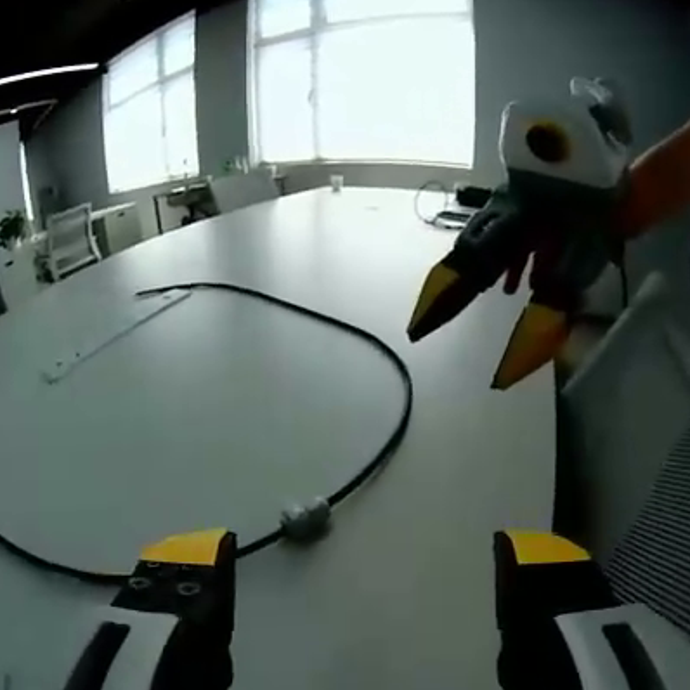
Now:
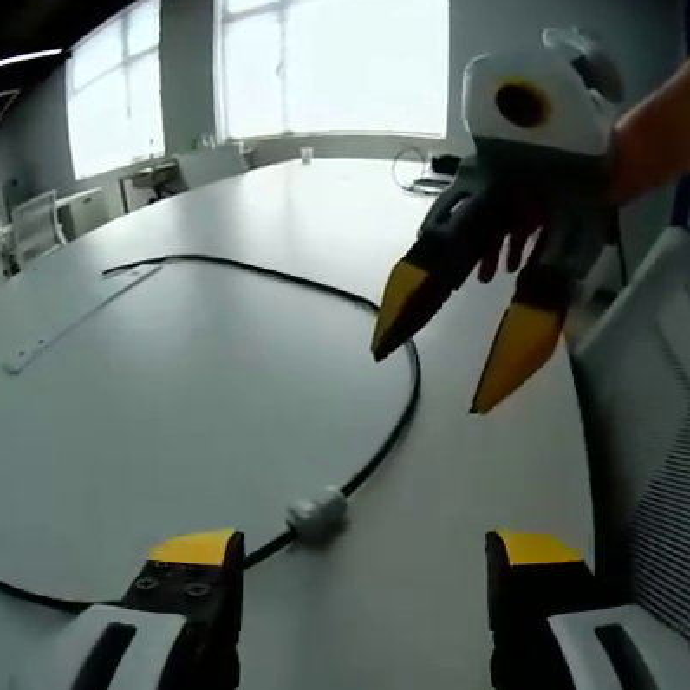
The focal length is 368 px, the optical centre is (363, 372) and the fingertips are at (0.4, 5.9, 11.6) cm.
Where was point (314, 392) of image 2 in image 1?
[320, 417]
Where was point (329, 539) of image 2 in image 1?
[314, 539]
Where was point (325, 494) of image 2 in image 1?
[313, 502]
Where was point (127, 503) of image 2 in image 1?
[148, 500]
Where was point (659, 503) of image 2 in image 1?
[624, 531]
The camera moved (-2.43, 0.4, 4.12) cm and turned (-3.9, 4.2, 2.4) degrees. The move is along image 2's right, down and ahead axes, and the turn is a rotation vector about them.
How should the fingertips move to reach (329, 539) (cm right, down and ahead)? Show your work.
In image 1: (314, 539)
Lens distortion: large, but it has little effect on this depth
With the camera's turn undone = (314, 539) rotated by (3.9, -4.2, -2.4) degrees = (294, 514)
Parallax in x = 294 - 329 = -35 px
Pixels from centre = 294 - 363 = -69 px
Depth = (focal length × move right - pixels from centre × move ahead) / parallax = (368 × (-2.43) - (-69) × 4.12) / (-35) = (-894.24 - (-284.28)) / (-35) = -609.96 / (-35) = 17.4 cm
Right of the camera ≈ -1.7 cm
Down from the camera ≈ 8.6 cm
Offset = (right, down, depth) - fingertips = (-1.7, 8.6, 17.4) - (0.4, 5.9, 11.6) = (-2.1, 2.7, 5.8) cm
If I closed now, would that point be between the fingertips? no
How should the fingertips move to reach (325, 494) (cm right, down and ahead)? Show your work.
In image 1: (313, 502)
Lens distortion: small
With the camera's turn undone = (313, 502) rotated by (3.9, -4.2, -2.4) degrees = (292, 478)
Parallax in x = 292 - 325 = -33 px
Pixels from centre = 292 - 363 = -71 px
Depth = (focal length × move right - pixels from centre × move ahead) / parallax = (368 × (-2.43) - (-71) × 4.12) / (-33) = (-894.24 - (-292.52)) / (-33) = -601.72 / (-33) = 18.2 cm
Right of the camera ≈ -2.0 cm
Down from the camera ≈ 6.3 cm
Offset = (right, down, depth) - fingertips = (-2.0, 6.3, 18.2) - (0.4, 5.9, 11.6) = (-2.4, 0.4, 6.6) cm
If I closed now, would that point be between the fingertips? no
